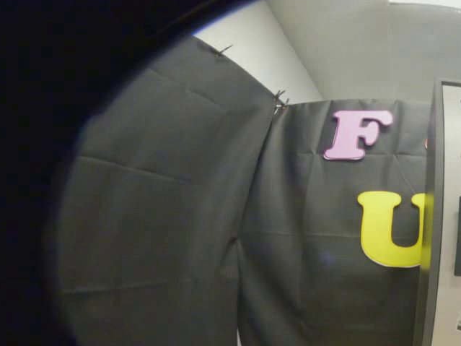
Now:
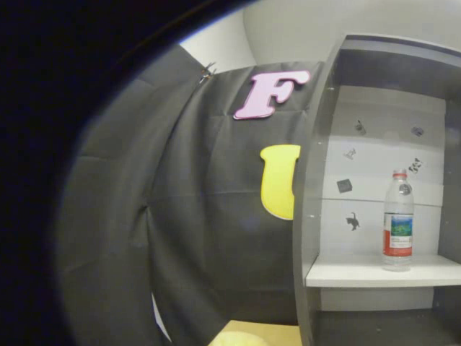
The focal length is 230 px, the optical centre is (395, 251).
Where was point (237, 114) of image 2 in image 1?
[327, 154]
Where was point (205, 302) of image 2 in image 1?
[292, 333]
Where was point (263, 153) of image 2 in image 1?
[361, 198]
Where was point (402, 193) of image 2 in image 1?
out of view
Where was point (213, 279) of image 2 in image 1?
[305, 313]
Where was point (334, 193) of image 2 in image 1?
hidden
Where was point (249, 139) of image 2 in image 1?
[344, 182]
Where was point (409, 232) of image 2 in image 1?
out of view
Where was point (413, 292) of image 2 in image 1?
out of view
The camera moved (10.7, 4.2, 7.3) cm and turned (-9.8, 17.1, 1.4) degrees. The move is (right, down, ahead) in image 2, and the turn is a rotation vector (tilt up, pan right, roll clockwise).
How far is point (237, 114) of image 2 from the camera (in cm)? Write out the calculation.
Match in image 1: (327, 154)
Lens distortion: too large to triangulate
Estimated depth ≈ 65.6 cm
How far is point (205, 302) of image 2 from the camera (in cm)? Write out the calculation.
Match in image 1: (292, 333)
Lens distortion: too large to triangulate
Estimated depth ≈ 70.8 cm
